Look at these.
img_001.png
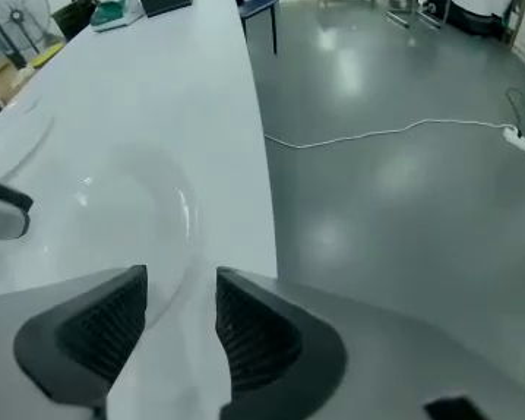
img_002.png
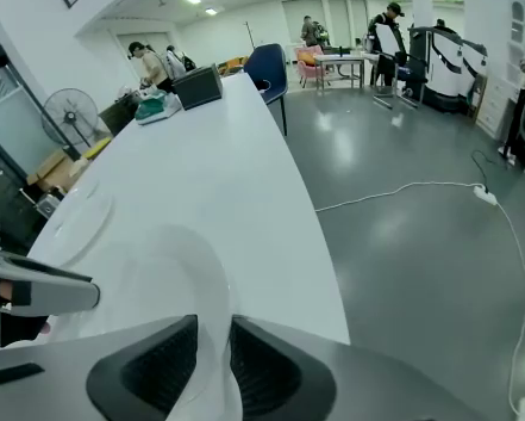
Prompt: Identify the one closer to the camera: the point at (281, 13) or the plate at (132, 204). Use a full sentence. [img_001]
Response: Between the point at (281, 13) and the plate at (132, 204), the one closer to the camera is the plate at (132, 204).

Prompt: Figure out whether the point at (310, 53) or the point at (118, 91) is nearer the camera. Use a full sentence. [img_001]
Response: Checking the point at (118, 91) against the point at (310, 53), the one with less depth is the point at (118, 91).

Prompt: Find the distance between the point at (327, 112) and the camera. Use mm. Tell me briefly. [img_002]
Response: The depth at the point at (327, 112) is 2117 millimetres.

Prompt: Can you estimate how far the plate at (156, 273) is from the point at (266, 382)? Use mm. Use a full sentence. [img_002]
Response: The segment joining the point at (266, 382) and the plate at (156, 273) has a length of 112 millimetres.

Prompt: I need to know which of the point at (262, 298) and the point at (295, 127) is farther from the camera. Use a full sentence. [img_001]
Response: In terms of distance to the camera, between the point at (262, 298) and the point at (295, 127) the larger belongs to the point at (295, 127).

